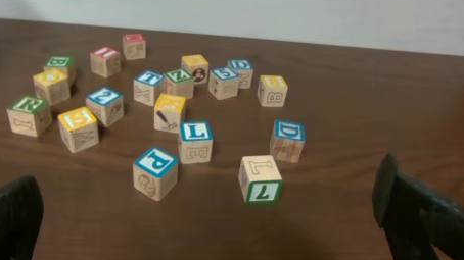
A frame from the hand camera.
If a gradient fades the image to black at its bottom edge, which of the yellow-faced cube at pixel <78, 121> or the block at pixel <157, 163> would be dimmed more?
the block
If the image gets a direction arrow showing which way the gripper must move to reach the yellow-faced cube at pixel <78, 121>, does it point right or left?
left
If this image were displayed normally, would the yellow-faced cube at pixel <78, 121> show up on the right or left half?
left
